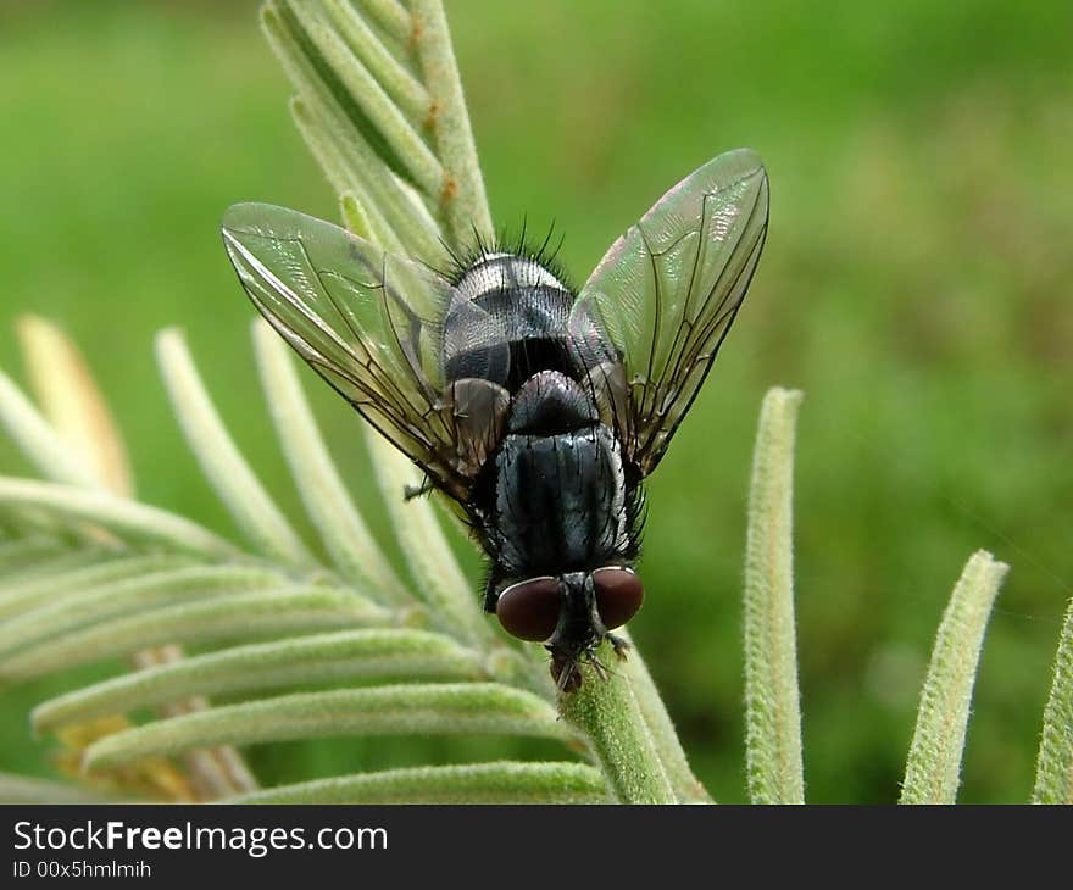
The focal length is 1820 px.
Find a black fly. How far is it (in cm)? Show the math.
Position in the image: (527, 379)
Edge pixels: (227, 251), (670, 434)
Size in the image = sqrt((670 - 227)^2 + (434 - 251)^2) = 479 px
Physical size: about 1.2 cm
Distance = focal length * physical size / size in the image = 1820 * 1.2 / 479 = 4.6 cm
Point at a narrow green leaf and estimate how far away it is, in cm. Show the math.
Position in the image: (340, 719)
Edge pixels: (88, 749), (549, 705)
Size in the image = sqrt((549 - 88)^2 + (749 - 705)^2) = 463 px
Physical size: about 1.0 cm
Distance = focal length * physical size / size in the image = 1820 * 1.0 / 463 = 3.9 cm
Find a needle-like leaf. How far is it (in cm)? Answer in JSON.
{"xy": [951, 684], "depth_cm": 3.6}
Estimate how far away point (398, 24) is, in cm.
3.9
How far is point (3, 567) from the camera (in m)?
0.047
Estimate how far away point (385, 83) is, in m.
0.039
